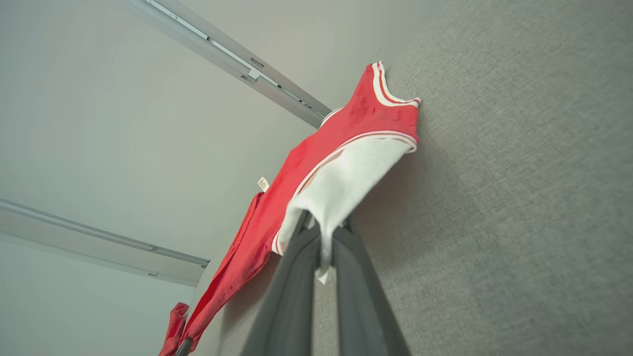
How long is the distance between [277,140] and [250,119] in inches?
3.94

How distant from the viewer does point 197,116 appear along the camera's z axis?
27.33 inches

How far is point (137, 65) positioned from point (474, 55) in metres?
0.719

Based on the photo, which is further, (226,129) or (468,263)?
(226,129)

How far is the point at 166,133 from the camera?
2.377 feet

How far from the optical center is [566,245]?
0.370 ft

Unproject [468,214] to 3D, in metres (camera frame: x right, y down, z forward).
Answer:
(0.100, 0.024, 0.158)

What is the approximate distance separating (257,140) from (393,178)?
0.598m

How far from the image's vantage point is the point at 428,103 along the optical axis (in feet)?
0.780

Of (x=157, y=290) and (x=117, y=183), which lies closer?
(x=117, y=183)

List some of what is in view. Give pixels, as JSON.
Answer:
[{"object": "white sleeve", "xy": [341, 187]}, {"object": "small white label", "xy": [263, 184]}]

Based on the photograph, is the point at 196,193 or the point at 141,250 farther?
the point at 141,250

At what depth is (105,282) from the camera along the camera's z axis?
3.056ft

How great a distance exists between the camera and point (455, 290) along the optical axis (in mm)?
143

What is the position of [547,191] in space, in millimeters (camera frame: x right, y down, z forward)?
(128, 7, 129)

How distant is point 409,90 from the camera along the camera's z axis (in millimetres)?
273

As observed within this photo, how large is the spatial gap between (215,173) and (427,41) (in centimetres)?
74.6

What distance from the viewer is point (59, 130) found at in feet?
2.237
